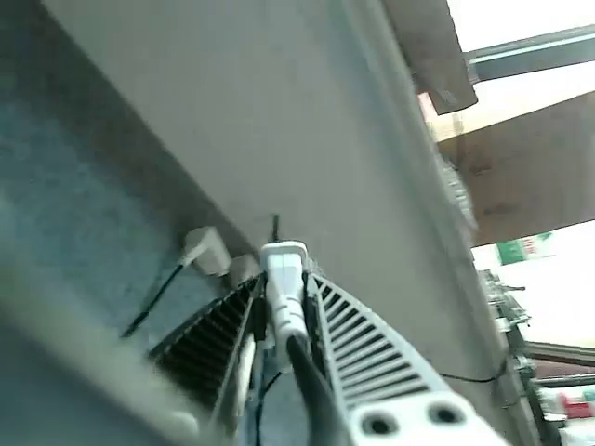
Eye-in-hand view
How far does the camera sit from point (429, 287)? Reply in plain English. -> Point (429, 287) sits about 61.2 cm away.
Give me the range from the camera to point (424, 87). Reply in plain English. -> The depth is 42.6 cm.
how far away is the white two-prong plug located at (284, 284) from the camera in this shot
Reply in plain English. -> I'd say 12.3 cm.
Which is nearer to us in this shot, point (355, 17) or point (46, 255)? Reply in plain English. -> It's point (46, 255).
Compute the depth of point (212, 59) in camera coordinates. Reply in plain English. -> It's 38.9 cm away.
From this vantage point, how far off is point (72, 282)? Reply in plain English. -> Roughly 30.3 cm from the viewpoint.
